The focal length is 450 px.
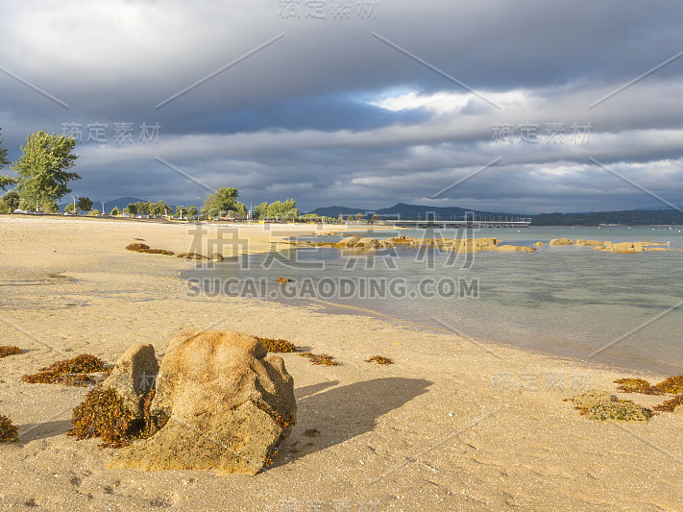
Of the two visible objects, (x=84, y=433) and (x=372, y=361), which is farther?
(x=372, y=361)

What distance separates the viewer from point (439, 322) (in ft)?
67.9

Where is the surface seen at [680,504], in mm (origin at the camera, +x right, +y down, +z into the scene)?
(4809, 3537, 6480)

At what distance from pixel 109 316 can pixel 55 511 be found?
12232 millimetres

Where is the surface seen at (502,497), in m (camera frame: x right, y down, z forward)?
(2.31, 3.47, 6.48)

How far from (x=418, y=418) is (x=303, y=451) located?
281cm

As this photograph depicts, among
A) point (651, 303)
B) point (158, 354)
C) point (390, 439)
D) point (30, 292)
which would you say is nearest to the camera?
point (390, 439)

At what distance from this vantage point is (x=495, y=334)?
741 inches

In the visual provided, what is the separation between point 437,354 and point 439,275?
27650 millimetres

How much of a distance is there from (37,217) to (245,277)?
5751 cm

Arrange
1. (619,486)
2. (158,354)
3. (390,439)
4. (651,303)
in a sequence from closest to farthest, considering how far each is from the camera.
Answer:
(619,486) < (390,439) < (158,354) < (651,303)

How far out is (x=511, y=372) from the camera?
42.8 feet

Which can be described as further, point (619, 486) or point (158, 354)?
point (158, 354)

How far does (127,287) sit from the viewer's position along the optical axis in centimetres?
2365

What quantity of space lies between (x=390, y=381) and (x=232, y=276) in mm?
24319

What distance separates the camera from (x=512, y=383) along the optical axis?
468 inches

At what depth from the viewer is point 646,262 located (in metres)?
58.5

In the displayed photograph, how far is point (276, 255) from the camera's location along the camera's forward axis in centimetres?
5590

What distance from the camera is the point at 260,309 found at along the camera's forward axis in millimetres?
20972

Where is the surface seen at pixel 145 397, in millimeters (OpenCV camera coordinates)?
(-3305, 2383, 7419)

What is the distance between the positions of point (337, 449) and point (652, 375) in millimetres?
11457

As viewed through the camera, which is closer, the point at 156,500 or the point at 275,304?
the point at 156,500

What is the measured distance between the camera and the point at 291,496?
6234mm
